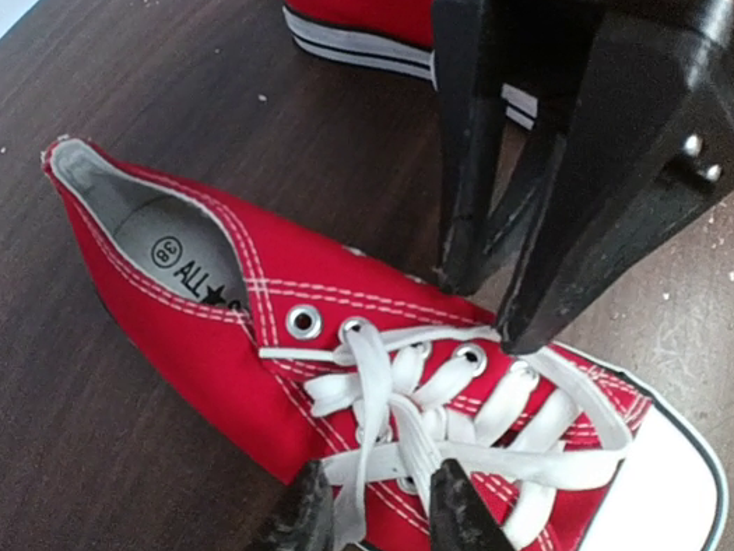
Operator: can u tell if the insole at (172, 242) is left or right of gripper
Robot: left
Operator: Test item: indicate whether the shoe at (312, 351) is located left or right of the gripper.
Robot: left
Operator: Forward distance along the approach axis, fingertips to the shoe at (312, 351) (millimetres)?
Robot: 37 mm
